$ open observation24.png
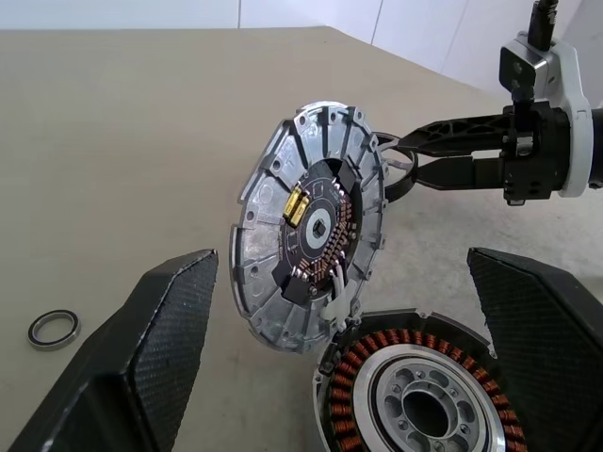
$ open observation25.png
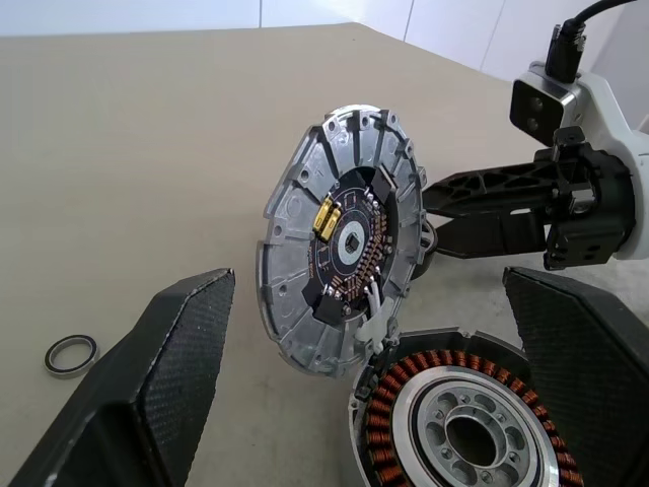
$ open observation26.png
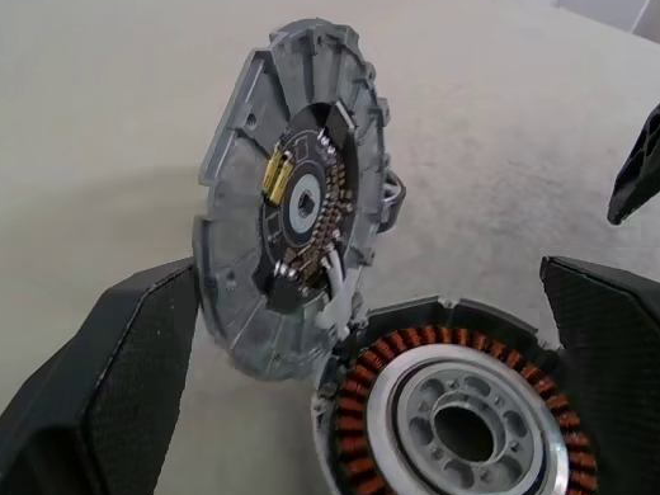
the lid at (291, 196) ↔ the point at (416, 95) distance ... 22 centimetres.
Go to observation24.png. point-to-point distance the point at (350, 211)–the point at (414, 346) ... 6 centimetres.
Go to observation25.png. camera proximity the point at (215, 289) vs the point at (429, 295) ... The point at (215, 289).
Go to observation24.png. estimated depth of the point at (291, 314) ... 12 centimetres.
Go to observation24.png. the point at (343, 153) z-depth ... 12 centimetres.
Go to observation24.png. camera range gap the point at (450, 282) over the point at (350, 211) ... 8 centimetres.
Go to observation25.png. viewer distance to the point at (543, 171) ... 20 centimetres.
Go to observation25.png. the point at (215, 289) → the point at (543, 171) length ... 18 centimetres.
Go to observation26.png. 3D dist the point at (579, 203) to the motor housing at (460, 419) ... 17 centimetres.
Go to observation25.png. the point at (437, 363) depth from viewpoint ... 15 centimetres.
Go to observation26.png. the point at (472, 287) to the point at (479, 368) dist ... 6 centimetres.
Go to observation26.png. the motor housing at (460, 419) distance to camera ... 13 centimetres.
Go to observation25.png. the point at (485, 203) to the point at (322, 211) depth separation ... 9 centimetres.
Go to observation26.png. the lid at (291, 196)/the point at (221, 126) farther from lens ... The lid at (291, 196).
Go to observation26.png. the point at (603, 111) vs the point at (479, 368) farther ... The point at (603, 111).
